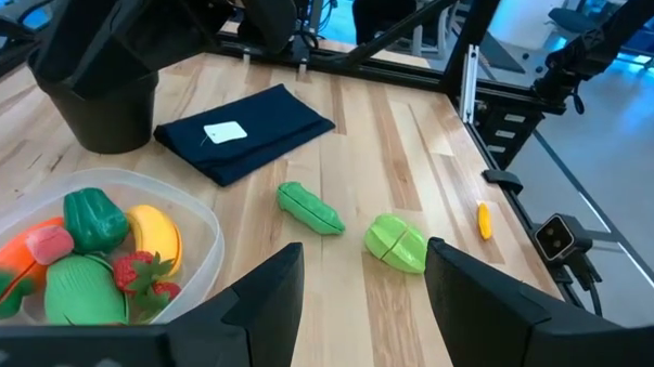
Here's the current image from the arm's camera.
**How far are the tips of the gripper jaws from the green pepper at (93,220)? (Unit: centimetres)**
27 centimetres

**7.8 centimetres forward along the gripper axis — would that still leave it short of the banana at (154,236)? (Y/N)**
Y

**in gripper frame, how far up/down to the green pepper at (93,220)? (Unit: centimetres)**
6 centimetres down

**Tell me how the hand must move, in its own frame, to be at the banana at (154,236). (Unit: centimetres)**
16 centimetres left, 8 centimetres down, 17 centimetres forward

